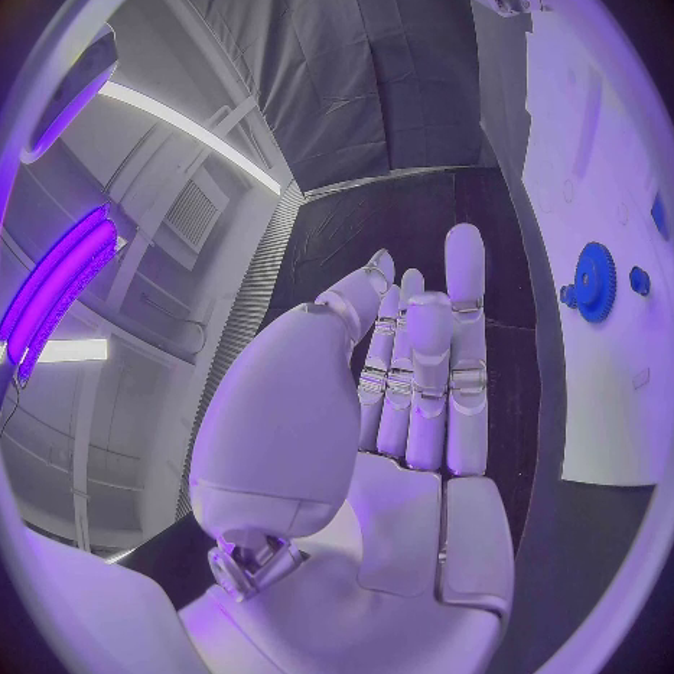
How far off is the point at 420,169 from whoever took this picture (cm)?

103.1 cm

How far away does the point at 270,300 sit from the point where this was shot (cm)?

117.6 cm

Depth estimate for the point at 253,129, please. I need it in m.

2.006 m

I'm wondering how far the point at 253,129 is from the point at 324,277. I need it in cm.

251.2 cm

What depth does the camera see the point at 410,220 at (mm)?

935 mm

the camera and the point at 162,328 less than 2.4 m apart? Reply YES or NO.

YES

